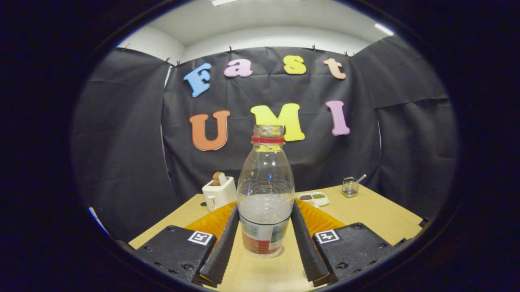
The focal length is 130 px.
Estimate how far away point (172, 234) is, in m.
0.059
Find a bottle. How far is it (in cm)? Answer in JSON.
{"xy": [266, 179], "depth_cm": 11.1}
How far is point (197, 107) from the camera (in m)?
0.882
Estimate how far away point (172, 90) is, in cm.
84.9
